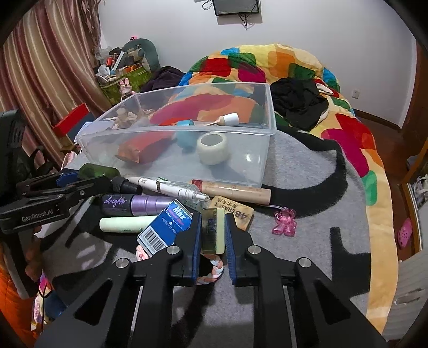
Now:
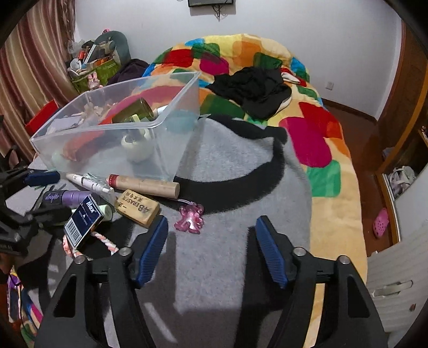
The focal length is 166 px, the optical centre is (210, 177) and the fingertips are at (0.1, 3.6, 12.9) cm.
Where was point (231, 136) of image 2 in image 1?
[303, 147]
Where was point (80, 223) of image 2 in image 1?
[165, 232]
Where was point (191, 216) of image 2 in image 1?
[286, 221]
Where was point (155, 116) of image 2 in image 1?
[222, 124]
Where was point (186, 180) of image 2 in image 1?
[271, 187]
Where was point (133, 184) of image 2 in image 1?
[224, 190]
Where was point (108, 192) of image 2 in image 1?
[204, 198]
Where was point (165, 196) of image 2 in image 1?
[259, 202]
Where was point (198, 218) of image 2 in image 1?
[293, 222]
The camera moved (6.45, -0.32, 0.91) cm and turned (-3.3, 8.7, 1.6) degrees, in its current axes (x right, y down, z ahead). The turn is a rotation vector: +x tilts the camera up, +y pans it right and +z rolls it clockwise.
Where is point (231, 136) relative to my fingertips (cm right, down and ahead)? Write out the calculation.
Match in image 1: (303, 147)
Lens distortion: too large to triangulate
Depth by eye: about 19.9 cm
Right of the camera: about 2.6 cm
Down from the camera: about -5.1 cm
From the fingertips = (right, down, depth) - fingertips = (2.6, -5.1, 19.9) - (0.1, 3.6, 12.9) = (2.5, -8.7, 7.0) cm
Is that point where the fingertips would close? no
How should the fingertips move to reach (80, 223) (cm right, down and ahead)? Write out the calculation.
Match in image 1: (165, 232)
Lens distortion: too large to triangulate
Depth by eye: about 11.2 cm
Right of the camera: about -11.9 cm
Down from the camera: about 4.2 cm
From the fingertips = (right, down, depth) - fingertips = (-11.9, 4.2, 11.2) - (0.1, 3.6, 12.9) = (-12.0, 0.6, -1.7) cm
Is that point where the fingertips would close? no
